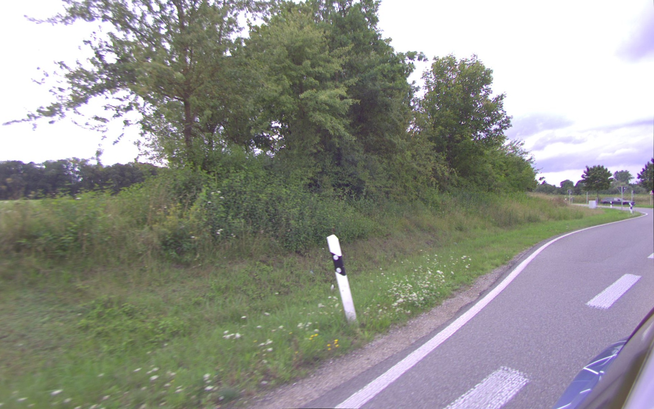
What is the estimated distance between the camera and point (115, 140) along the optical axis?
21.8 ft

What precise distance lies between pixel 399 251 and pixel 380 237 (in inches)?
31.4

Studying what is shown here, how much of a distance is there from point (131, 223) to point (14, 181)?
1804mm

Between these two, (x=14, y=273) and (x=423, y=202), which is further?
(x=423, y=202)

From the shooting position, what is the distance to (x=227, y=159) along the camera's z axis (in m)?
9.34

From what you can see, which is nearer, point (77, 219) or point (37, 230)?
point (37, 230)

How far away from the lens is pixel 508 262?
801 cm

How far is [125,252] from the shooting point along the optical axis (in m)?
5.28

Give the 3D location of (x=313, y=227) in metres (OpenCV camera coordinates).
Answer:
(-0.22, 0.63, 8.39)

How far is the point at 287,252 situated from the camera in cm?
741

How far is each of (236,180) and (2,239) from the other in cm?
454

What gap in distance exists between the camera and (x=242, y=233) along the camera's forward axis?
275 inches

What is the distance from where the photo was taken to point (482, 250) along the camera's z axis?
9864 millimetres

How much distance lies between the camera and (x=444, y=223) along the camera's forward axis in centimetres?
1482

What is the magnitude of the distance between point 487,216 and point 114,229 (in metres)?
19.2

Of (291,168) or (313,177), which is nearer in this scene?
(291,168)

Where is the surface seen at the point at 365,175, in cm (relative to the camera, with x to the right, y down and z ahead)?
(148, -85, 1181)

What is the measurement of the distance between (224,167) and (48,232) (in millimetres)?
4554

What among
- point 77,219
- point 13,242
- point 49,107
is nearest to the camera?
point 13,242

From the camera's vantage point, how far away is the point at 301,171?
10.6 metres

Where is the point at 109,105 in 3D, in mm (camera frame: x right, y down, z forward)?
(-4386, -1880, 6942)

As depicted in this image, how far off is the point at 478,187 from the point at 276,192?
65.1 feet

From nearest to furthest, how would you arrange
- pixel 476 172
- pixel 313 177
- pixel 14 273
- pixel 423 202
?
1. pixel 14 273
2. pixel 313 177
3. pixel 423 202
4. pixel 476 172
